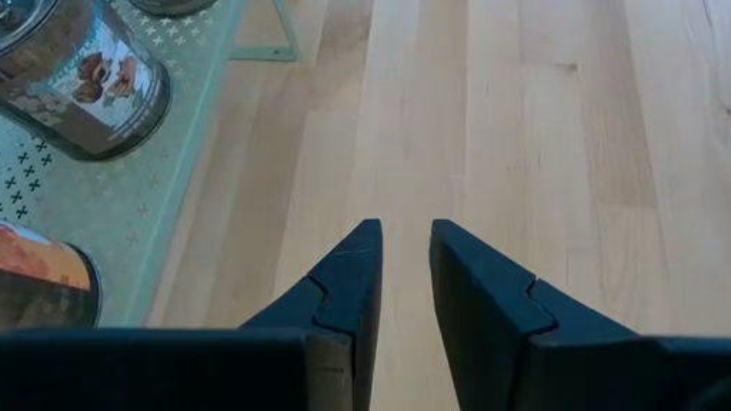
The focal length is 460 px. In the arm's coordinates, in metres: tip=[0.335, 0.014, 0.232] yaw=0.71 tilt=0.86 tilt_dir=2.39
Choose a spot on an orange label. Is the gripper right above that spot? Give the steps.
Orange label: pixel (6, 247)
Where the gripper would land: (418, 356)
Offset right in the image ~ -0.155 m
Offset up in the image ~ 0.019 m
Image right, in the arm's axes = (cos(yaw), sin(yaw)) = (cos(0.71), sin(0.71)) = (0.758, 0.652)
Image up, in the arm's axes = (-sin(yaw), cos(yaw)) = (-0.652, 0.758)
Move = offset right * image right + offset up * image up = -0.155 * (0.758, 0.652) + 0.019 * (-0.652, 0.758) = (-0.130, -0.087) m
Goal = tip + move = (0.335, 0.014) + (-0.130, -0.087) = (0.205, -0.073) m
Length of the move = sqrt((-0.130)**2 + (-0.087)**2) = 0.156 m
Lined up (within 0.02 m)? 0.156 >= 0.02, so no
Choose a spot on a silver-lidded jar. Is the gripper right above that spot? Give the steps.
Silver-lidded jar: pixel (40, 53)
Where the gripper would land: (418, 356)
Offset right in the image ~ -0.149 m
Offset up in the image ~ 0.095 m
Image right, in the arm's axes = (cos(yaw), sin(yaw)) = (cos(0.71), sin(0.71)) = (0.758, 0.652)
Image up, in the arm's axes = (-sin(yaw), cos(yaw)) = (-0.652, 0.758)
Move = offset right * image right + offset up * image up = -0.149 * (0.758, 0.652) + 0.095 * (-0.652, 0.758) = (-0.175, -0.025) m
Goal = tip + move = (0.335, 0.014) + (-0.175, -0.025) = (0.160, -0.011) m
Length of the move = sqrt((-0.175)**2 + (-0.025)**2) = 0.177 m
Lined up (within 0.02 m)? 0.177 >= 0.02, so no
